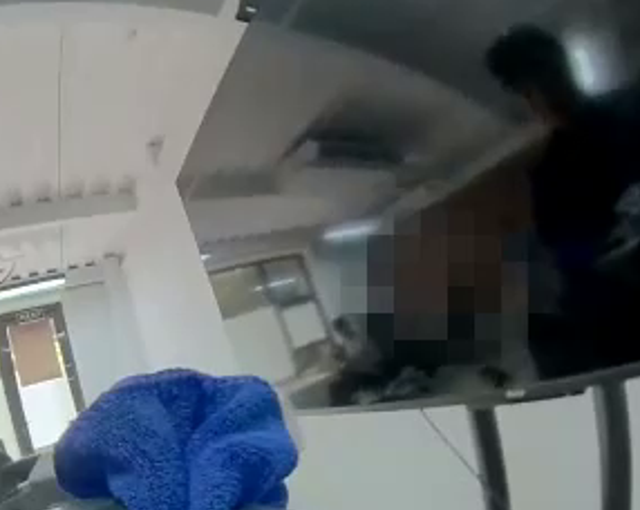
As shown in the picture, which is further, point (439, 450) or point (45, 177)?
point (45, 177)

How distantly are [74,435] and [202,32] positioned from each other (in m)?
1.91

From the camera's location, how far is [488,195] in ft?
1.29

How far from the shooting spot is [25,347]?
106.49 inches

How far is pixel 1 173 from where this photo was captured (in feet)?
5.36

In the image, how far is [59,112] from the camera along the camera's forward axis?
1.59 metres

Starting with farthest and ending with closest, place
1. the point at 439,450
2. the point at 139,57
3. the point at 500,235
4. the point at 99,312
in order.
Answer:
1. the point at 99,312
2. the point at 139,57
3. the point at 439,450
4. the point at 500,235

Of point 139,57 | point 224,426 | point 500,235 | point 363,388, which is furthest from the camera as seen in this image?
point 139,57

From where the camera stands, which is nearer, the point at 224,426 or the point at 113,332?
the point at 224,426

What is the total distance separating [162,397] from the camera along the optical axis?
3.43 inches

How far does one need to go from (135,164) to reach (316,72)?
7.632 ft

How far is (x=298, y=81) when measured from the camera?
55.4 centimetres

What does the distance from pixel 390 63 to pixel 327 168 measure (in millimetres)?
173

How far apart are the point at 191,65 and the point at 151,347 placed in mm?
2646

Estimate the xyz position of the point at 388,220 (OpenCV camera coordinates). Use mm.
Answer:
(92, -47, 487)

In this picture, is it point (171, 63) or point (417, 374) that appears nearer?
point (417, 374)

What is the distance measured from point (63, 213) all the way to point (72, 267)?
1433 mm

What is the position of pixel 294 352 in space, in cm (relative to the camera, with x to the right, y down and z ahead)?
(-4.5, 19.1, 66.2)

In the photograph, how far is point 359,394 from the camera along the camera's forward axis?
551 millimetres

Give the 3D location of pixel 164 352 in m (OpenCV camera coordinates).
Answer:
(-1.419, 0.888, 2.826)

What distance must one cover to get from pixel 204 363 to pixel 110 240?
192.3 centimetres

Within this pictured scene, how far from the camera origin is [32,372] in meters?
2.65

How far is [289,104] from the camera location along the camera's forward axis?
575 millimetres
